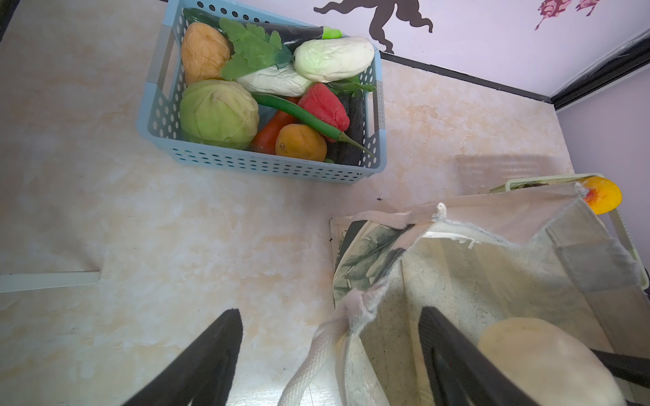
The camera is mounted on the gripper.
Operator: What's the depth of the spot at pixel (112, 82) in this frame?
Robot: 31.7 cm
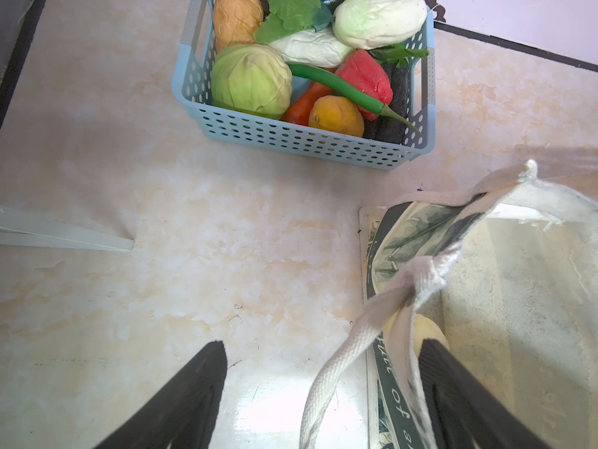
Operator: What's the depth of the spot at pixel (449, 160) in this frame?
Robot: 37.8 cm
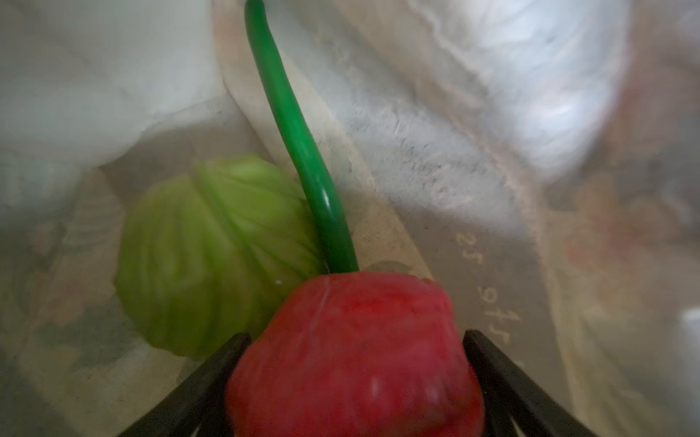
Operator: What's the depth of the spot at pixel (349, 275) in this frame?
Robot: 9.4 cm
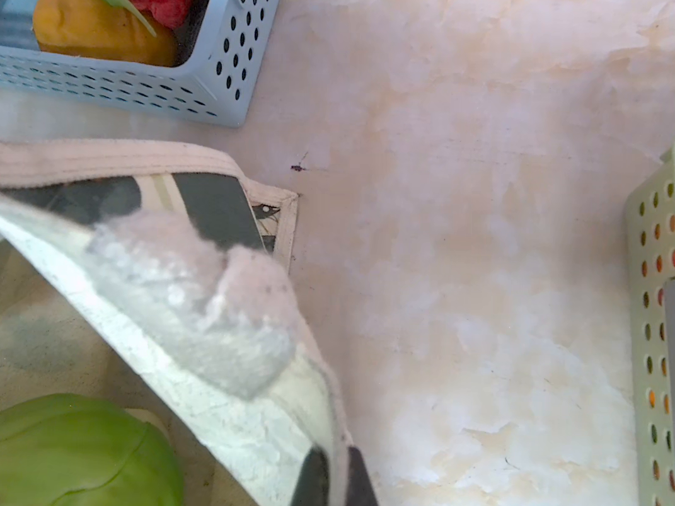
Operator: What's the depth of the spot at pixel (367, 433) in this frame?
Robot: 25.4 cm
